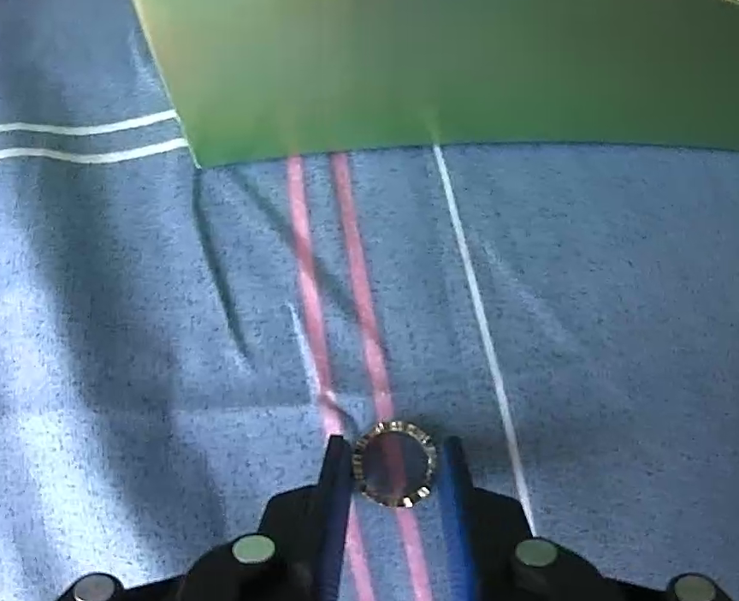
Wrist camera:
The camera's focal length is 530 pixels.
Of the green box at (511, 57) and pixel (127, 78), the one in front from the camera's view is the green box at (511, 57).
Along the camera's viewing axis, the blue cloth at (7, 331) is 13.5 cm out.
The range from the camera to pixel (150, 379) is 13.3 cm.
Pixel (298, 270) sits 14.7 cm from the camera.
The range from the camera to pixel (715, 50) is 11.8 cm.
